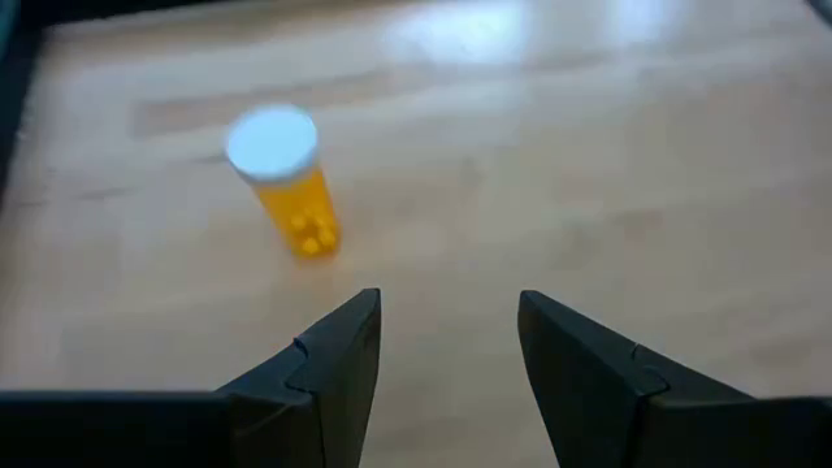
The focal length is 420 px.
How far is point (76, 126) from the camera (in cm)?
21.0
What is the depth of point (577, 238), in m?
0.187
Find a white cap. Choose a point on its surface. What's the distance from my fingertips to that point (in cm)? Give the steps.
Where the fingertips would meet: pixel (458, 311), depth ≈ 11.0 cm
White cap: pixel (273, 135), depth ≈ 12.9 cm
Forward = object depth − fingertip depth = 12.9 − 11.0 = 1.9 cm
Right of the fingertips ≈ -5.5 cm
Down from the fingertips ≈ -5.0 cm
Distance = √(forward² + right² + down²) = √(1.9² + (-5.5)² + (-5.0)²) = 7.7 cm
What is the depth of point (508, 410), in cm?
15.4
